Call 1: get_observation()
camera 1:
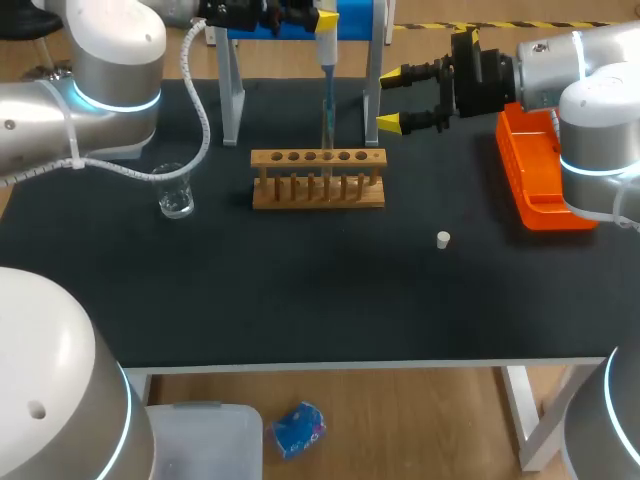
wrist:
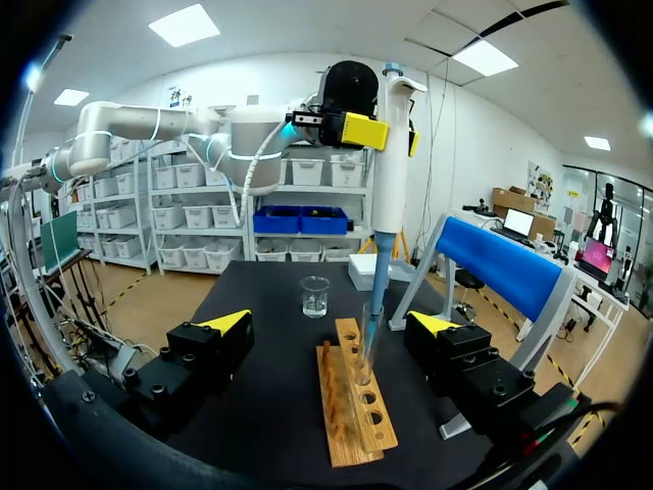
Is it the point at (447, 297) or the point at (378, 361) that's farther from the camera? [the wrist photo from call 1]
the point at (447, 297)
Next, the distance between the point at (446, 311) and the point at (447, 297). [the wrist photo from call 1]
about 4.3 cm
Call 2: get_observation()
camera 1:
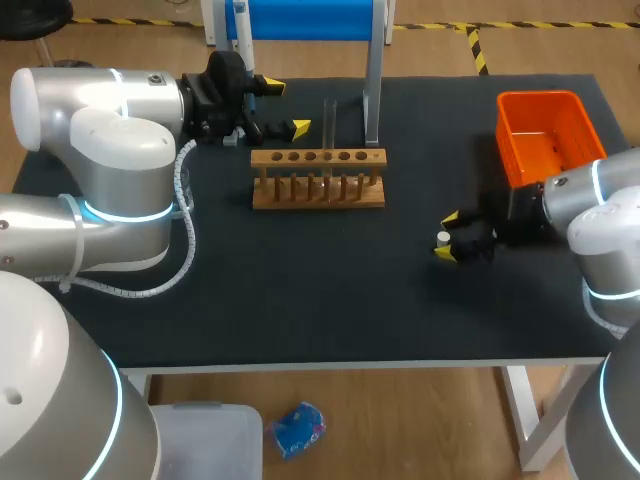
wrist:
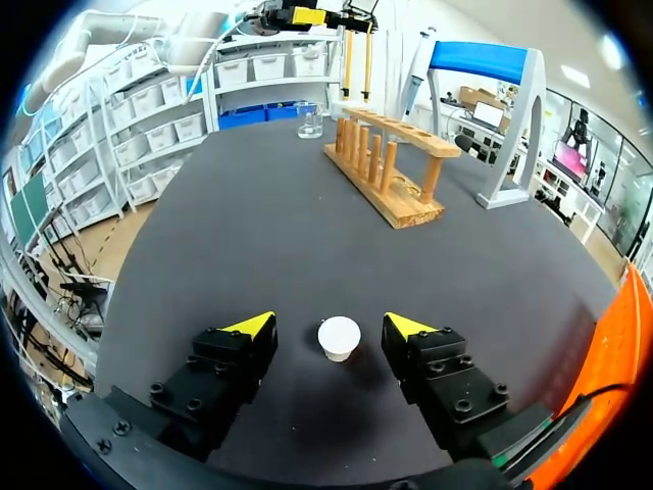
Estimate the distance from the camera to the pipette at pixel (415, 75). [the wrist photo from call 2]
about 31.4 cm
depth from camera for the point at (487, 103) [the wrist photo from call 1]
about 216.4 cm
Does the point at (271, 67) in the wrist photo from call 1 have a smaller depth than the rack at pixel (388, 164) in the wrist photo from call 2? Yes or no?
no
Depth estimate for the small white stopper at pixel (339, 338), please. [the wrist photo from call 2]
about 10.2 cm
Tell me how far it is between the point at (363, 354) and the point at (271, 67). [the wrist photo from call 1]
about 278.4 cm
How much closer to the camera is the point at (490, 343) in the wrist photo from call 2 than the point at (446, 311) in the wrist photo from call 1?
34.2 cm
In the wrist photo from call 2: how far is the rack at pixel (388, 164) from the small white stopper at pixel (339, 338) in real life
about 17.6 cm
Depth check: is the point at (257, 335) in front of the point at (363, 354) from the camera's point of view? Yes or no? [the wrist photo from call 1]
no
